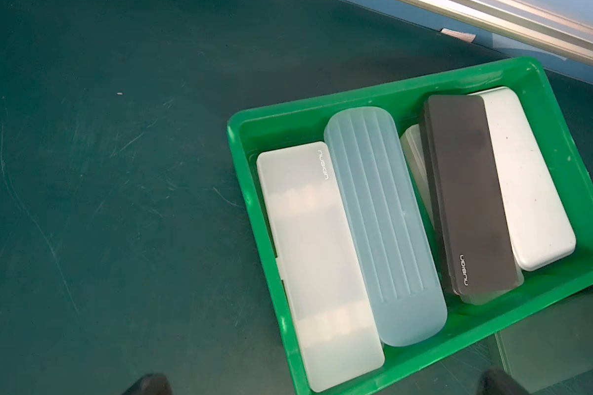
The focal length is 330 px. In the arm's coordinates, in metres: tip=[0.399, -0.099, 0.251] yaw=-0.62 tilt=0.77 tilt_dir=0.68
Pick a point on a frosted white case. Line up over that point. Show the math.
Frosted white case: pixel (314, 267)
Going straight down, the gripper lands at: (272, 302)
Offset right in the picture ~ 0.035 m
Offset up in the picture ~ 0.025 m
Picture right, in the arm's axes = (cos(yaw), sin(yaw)) = (cos(-0.62), sin(-0.62)) = (0.814, -0.581)
Picture up, in the arm's axes = (-sin(yaw), cos(yaw)) = (0.581, 0.814)
Move = offset right * picture right + offset up * picture up = 0.035 * (0.814, -0.581) + 0.025 * (0.581, 0.814) = (0.043, 0.000) m
Goal = tip + move = (0.399, -0.099) + (0.043, 0.000) = (0.442, -0.099) m
Distance to move = sqrt(0.043**2 + 0.000**2) = 0.043 m
Lined up before moving (within 0.02 m)? 0.043 >= 0.02, so no
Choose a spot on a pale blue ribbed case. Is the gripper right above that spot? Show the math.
Pale blue ribbed case: pixel (381, 226)
Going straight down, the gripper lands at: (272, 302)
Offset right in the picture ~ 0.100 m
Offset up in the picture ~ 0.060 m
Picture right, in the arm's axes = (cos(yaw), sin(yaw)) = (cos(-0.62), sin(-0.62)) = (0.814, -0.581)
Picture up, in the arm's axes = (-sin(yaw), cos(yaw)) = (0.581, 0.814)
Move = offset right * picture right + offset up * picture up = 0.100 * (0.814, -0.581) + 0.060 * (0.581, 0.814) = (0.116, -0.009) m
Goal = tip + move = (0.399, -0.099) + (0.116, -0.009) = (0.515, -0.108) m
Distance to move = sqrt(0.116**2 + (-0.009)**2) = 0.116 m
Lined up (within 0.02 m)? 0.116 >= 0.02, so no
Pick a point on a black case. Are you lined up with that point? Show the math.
Black case: pixel (468, 195)
Going straight down, the gripper lands at: (272, 302)
Offset right in the picture ~ 0.193 m
Offset up in the picture ~ 0.091 m
Picture right, in the arm's axes = (cos(yaw), sin(yaw)) = (cos(-0.62), sin(-0.62)) = (0.814, -0.581)
Picture up, in the arm's axes = (-sin(yaw), cos(yaw)) = (0.581, 0.814)
Move = offset right * picture right + offset up * picture up = 0.193 * (0.814, -0.581) + 0.091 * (0.581, 0.814) = (0.210, -0.038) m
Goal = tip + move = (0.399, -0.099) + (0.210, -0.038) = (0.609, -0.137) m
Distance to move = sqrt(0.210**2 + (-0.038)**2) = 0.213 m
Lined up (within 0.02 m)? 0.213 >= 0.02, so no
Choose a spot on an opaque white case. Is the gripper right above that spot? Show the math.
Opaque white case: pixel (525, 184)
Going straight down, the gripper lands at: (272, 302)
Offset right in the picture ~ 0.282 m
Offset up in the picture ~ 0.109 m
Picture right, in the arm's axes = (cos(yaw), sin(yaw)) = (cos(-0.62), sin(-0.62)) = (0.814, -0.581)
Picture up, in the arm's axes = (-sin(yaw), cos(yaw)) = (0.581, 0.814)
Move = offset right * picture right + offset up * picture up = 0.282 * (0.814, -0.581) + 0.109 * (0.581, 0.814) = (0.293, -0.075) m
Goal = tip + move = (0.399, -0.099) + (0.293, -0.075) = (0.692, -0.174) m
Distance to move = sqrt(0.293**2 + (-0.075)**2) = 0.302 m
Lined up (within 0.02 m)? 0.302 >= 0.02, so no
